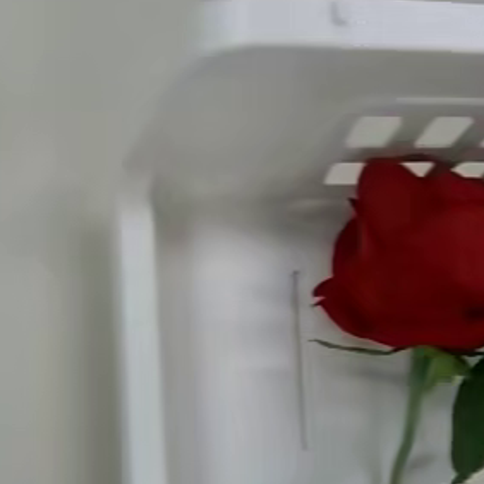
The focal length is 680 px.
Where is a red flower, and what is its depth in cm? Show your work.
Location: (450, 260)
Edge pixels: (418, 346), (479, 180)
Apparent size = √((479 - 418)² + (346 - 180)²) = 177 px
Real size ≈ 6.0 cm
Distance = focal length × real size / apparent size = 680 × 6.0 / 177 = 23.1 cm
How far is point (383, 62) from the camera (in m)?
0.181
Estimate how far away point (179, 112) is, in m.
0.200
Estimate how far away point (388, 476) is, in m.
0.281
